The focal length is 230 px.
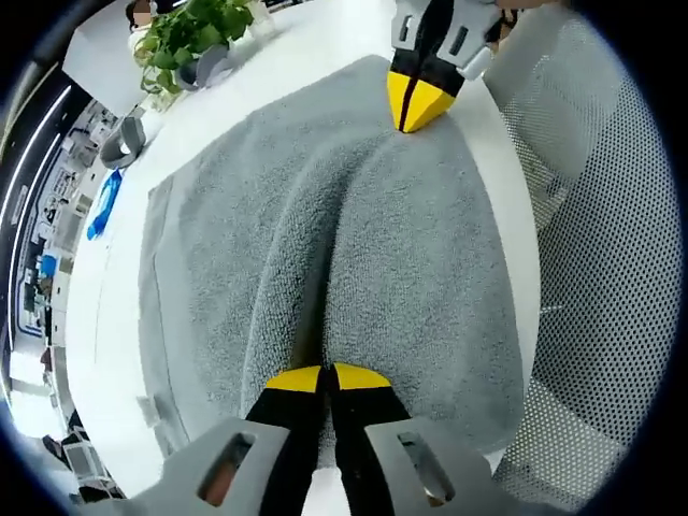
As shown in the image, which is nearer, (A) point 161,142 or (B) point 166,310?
(B) point 166,310

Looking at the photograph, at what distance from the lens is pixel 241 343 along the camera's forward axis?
128 mm

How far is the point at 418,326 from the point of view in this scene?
0.356 ft

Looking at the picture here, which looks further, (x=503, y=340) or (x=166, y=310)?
(x=166, y=310)

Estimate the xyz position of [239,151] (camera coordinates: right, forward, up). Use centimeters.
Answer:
(-9.4, 18.8, 10.7)

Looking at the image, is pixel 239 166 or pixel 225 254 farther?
pixel 239 166

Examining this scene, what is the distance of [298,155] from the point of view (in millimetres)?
161

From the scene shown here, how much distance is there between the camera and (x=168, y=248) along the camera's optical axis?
179 millimetres

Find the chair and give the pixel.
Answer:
(602,269)

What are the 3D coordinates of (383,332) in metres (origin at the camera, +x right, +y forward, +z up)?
(0.024, 0.112, -0.037)

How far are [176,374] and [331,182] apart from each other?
0.196 meters

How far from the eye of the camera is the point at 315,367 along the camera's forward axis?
0.337 feet

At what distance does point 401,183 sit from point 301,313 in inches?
3.90

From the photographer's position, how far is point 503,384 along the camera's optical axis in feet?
0.283

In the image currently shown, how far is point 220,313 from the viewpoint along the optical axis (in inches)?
5.49

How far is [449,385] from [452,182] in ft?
0.395

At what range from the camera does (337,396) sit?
0.265 feet

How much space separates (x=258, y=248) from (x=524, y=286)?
175 mm
